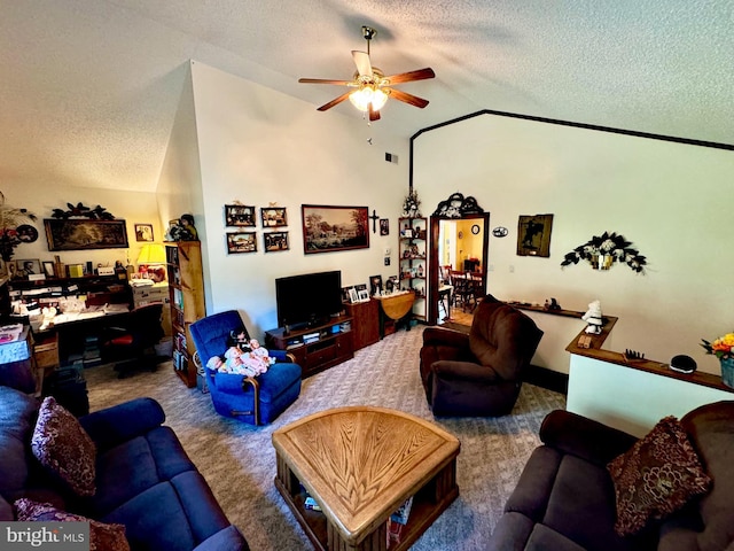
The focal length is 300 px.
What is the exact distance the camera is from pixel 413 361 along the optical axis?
4137 mm

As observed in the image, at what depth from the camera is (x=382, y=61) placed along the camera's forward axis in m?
3.08

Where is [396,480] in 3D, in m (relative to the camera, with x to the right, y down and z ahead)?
(0.16, 1.09, 1.60)

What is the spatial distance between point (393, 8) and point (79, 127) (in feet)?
12.3

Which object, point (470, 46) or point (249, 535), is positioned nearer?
point (249, 535)

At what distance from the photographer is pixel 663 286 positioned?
3297 millimetres

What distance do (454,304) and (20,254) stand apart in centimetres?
771

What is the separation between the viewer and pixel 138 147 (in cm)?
402

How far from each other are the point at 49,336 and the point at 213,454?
241 cm

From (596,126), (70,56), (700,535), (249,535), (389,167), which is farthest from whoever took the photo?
(389,167)

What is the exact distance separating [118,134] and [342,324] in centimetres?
370

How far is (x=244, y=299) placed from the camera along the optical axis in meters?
3.63

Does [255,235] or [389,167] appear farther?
[389,167]

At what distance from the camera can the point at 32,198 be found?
13.9 feet

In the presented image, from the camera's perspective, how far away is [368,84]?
7.82ft

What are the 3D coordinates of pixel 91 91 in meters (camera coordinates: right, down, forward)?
(-2.81, -1.87, 3.05)

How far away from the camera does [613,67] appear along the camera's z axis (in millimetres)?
1970

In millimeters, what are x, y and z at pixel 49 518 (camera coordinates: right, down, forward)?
(-1148, 878, 1086)

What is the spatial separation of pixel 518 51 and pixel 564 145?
2110 mm

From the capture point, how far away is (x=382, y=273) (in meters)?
5.38

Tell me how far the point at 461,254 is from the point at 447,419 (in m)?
7.01

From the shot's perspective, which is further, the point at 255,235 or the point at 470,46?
the point at 255,235

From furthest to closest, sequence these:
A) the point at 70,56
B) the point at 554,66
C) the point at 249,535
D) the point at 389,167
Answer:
1. the point at 389,167
2. the point at 70,56
3. the point at 554,66
4. the point at 249,535
